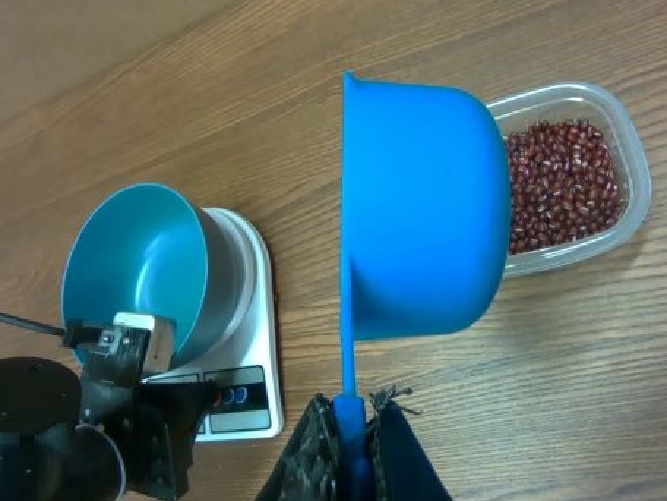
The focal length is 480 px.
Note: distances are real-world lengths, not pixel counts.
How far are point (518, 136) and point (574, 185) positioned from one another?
55mm

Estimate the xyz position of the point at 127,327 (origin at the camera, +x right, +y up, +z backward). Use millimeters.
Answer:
(-144, -54, -345)

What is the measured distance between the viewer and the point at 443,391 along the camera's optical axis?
14.42 inches

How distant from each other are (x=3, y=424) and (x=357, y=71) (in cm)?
39.0

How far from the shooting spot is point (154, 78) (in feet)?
1.984

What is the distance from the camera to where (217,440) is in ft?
1.440

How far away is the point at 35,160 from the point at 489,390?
0.670 m

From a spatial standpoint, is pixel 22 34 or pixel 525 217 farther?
pixel 22 34

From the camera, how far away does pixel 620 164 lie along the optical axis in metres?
0.292

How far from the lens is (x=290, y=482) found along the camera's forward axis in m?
0.062

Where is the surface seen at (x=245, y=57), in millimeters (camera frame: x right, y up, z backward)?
(-98, 216, -539)

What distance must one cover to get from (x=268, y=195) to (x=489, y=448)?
0.306 metres

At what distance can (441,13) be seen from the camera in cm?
43.4

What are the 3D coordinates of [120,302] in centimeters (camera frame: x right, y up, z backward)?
(-20.3, -5.0, -47.0)

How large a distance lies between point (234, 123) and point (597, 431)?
0.445 m

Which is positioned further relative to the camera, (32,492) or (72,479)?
(72,479)

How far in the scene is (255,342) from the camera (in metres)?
0.431

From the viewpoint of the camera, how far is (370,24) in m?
0.468

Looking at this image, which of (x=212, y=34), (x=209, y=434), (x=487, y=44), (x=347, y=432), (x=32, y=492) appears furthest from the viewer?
(x=212, y=34)

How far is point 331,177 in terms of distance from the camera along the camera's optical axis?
1.491ft

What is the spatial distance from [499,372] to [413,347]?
0.071m

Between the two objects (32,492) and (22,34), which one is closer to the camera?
(32,492)

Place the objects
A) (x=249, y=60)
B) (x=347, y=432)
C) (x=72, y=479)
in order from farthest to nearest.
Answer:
(x=249, y=60), (x=72, y=479), (x=347, y=432)
